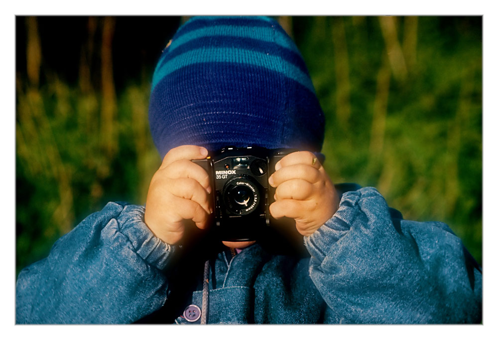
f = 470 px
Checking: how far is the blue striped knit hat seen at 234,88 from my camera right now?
16.6 inches
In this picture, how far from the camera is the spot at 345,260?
13.9 inches
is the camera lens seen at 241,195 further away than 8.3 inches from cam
yes
